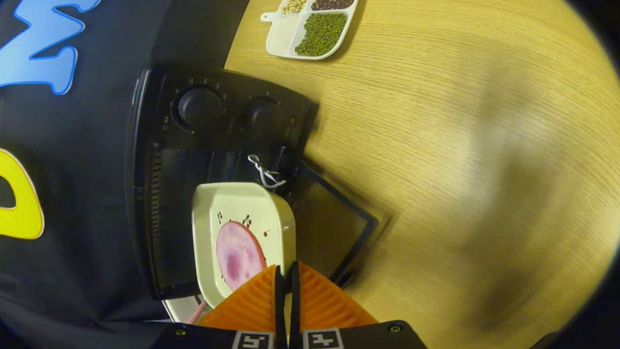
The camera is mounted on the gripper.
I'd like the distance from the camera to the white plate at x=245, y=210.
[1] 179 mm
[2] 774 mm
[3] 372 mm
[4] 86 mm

1

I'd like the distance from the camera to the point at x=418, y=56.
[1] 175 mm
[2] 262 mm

1

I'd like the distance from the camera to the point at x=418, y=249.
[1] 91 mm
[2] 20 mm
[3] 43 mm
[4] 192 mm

4

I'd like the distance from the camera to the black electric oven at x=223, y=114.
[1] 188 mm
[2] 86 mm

1

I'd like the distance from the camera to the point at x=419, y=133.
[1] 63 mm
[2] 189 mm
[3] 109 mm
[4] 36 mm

2

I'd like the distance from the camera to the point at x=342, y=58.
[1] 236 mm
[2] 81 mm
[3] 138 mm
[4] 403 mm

1

